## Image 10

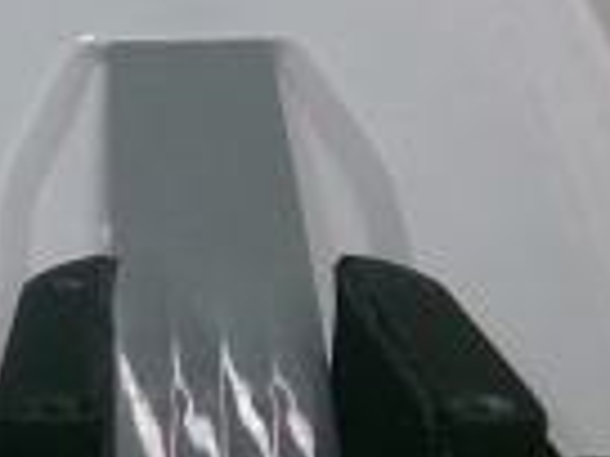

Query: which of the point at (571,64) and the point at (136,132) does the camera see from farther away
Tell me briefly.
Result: It would be the point at (571,64).
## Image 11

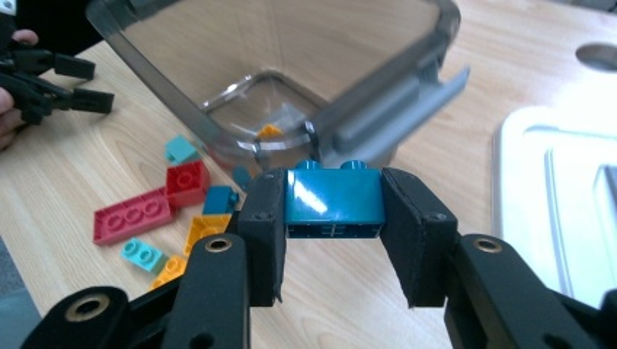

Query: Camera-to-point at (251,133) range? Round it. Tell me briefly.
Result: The point at (251,133) sits about 32 centimetres away.
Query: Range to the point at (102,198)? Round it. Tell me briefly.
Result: It's roughly 29 centimetres from the lens.
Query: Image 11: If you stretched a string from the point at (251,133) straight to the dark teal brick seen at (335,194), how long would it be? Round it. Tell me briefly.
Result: roughly 24 centimetres
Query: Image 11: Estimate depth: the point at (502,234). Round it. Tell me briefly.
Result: About 22 centimetres.
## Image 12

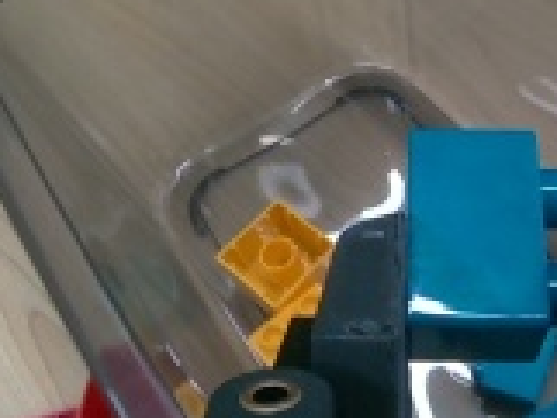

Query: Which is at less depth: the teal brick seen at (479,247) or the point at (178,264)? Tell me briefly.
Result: That would be the teal brick seen at (479,247).
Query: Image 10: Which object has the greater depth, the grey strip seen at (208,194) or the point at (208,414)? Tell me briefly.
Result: The grey strip seen at (208,194) is farther.
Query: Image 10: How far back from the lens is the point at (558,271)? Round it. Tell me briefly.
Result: Maybe 15 centimetres.
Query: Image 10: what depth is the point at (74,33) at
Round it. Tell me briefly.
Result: Its depth is about 18 centimetres.
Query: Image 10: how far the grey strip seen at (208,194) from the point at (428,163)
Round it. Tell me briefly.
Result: Close to 5 centimetres.
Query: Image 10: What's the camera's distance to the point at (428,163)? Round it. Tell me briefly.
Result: Estimated at 17 centimetres.
